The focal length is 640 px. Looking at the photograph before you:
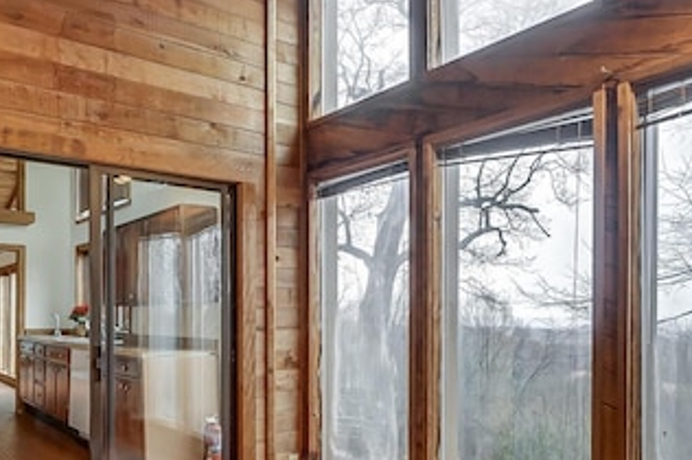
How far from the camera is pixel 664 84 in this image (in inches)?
101

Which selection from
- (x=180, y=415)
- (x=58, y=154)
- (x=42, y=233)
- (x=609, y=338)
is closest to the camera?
(x=609, y=338)

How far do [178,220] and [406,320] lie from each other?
1.40m

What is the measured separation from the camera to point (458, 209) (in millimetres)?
3283

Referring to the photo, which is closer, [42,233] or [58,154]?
[58,154]

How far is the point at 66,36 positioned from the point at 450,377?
97.9 inches

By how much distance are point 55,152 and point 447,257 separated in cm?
196

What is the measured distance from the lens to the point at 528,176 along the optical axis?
2.99 m

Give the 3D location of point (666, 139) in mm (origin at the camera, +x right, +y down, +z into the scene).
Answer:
(1217, -328, 2557)

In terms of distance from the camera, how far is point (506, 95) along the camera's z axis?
10.1 feet

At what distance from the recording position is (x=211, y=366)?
3649 mm

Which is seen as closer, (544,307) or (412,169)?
(544,307)

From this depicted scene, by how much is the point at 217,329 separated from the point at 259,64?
157 cm

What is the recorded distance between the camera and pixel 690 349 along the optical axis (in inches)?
94.0

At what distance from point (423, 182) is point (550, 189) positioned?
0.69 meters

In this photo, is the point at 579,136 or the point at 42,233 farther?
the point at 42,233

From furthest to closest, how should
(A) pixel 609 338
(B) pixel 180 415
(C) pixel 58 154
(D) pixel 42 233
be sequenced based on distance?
(D) pixel 42 233 → (B) pixel 180 415 → (C) pixel 58 154 → (A) pixel 609 338

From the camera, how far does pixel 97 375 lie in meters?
3.16

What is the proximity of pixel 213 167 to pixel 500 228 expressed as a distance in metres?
1.60

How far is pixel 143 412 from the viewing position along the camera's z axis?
3.53m

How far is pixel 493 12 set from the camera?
3284 mm

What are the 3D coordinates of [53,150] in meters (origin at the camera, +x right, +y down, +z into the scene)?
(-1.37, -0.36, 3.04)

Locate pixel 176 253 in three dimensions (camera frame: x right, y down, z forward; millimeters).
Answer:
(-957, 143, 3596)
